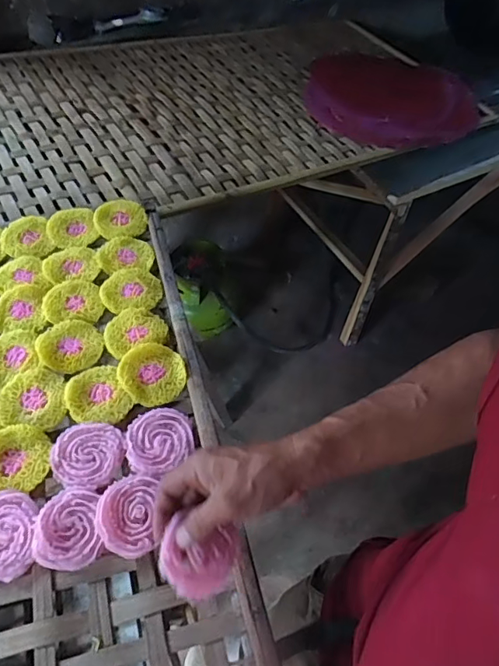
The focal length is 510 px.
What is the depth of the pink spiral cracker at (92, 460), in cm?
53.4
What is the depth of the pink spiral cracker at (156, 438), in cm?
55.3
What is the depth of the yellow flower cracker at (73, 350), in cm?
62.0
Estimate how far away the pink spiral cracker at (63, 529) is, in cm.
48.4
